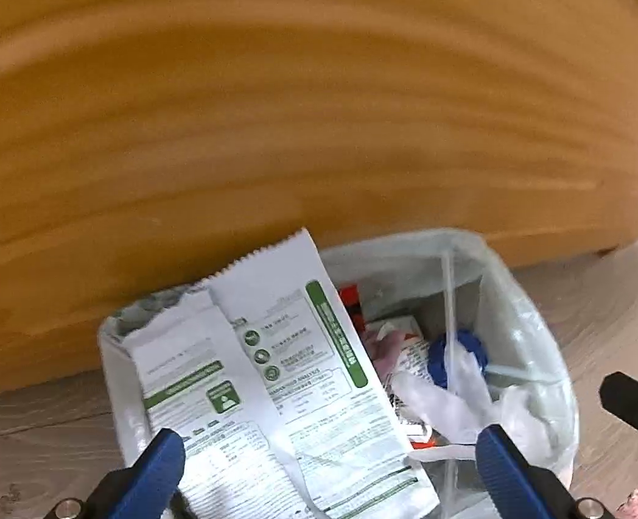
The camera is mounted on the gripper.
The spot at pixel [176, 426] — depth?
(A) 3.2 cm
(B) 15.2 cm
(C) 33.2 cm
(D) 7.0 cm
(B)
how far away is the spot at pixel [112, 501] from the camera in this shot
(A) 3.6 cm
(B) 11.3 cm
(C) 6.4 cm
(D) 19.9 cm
(C)
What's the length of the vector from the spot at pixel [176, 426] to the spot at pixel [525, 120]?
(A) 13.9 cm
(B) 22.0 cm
(B)
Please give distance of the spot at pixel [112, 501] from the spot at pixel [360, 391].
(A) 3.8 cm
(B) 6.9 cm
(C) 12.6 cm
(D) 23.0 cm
(C)
